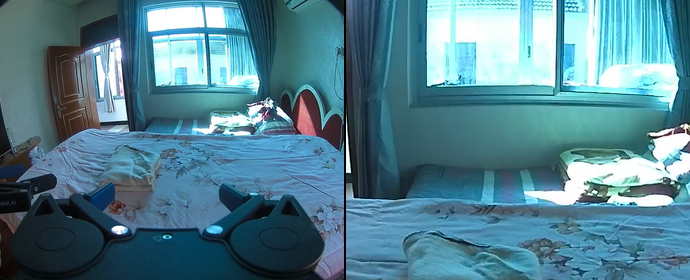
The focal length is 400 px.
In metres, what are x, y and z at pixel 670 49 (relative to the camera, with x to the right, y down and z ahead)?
(0.953, -0.599, 2.346)

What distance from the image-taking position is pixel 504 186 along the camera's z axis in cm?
209.4

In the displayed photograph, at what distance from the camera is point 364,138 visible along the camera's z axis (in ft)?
7.317

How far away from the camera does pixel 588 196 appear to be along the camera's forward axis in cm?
178.2

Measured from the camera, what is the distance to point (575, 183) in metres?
1.901

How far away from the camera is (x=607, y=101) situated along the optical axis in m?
2.453

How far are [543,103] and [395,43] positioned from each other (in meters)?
0.969

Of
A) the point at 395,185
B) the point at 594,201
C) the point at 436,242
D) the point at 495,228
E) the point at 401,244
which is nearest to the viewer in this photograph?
the point at 436,242

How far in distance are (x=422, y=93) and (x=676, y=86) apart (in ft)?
5.198

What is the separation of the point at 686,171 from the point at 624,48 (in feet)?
3.322

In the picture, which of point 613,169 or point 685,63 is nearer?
point 613,169

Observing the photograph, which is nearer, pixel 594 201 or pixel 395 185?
pixel 594 201

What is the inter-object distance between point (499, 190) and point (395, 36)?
1.125 meters

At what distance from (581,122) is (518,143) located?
0.407m

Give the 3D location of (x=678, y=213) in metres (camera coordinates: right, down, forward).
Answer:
(0.410, 0.176, 0.945)

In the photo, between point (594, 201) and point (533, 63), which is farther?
point (533, 63)

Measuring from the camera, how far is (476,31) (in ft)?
8.095

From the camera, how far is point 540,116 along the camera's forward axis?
2422 mm

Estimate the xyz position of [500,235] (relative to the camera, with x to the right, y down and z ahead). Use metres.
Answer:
(-0.037, 0.200, 0.815)

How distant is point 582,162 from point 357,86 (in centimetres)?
135.8

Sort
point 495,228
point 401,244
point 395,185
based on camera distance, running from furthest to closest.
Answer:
point 395,185 → point 495,228 → point 401,244

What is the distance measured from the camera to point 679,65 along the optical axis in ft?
7.649

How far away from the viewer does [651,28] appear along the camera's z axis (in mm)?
2479
